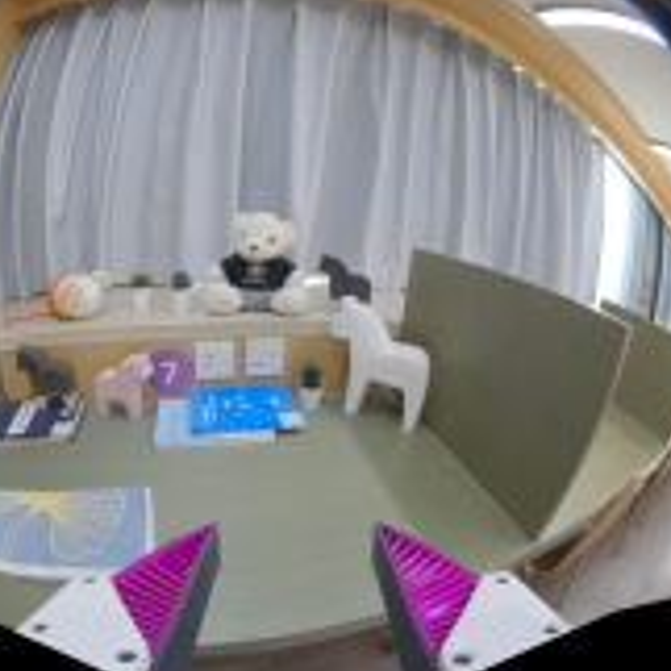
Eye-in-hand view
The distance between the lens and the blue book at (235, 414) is 29.1 in.
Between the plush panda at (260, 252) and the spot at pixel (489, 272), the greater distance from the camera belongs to the plush panda at (260, 252).
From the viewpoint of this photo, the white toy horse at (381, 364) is 31.2 in away.
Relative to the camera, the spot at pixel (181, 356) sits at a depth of 30.4 in.
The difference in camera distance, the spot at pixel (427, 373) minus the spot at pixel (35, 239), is -5.2 in.
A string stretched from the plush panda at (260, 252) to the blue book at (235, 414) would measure 14.6 in.
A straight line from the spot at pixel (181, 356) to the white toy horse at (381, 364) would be 17.6 in long.
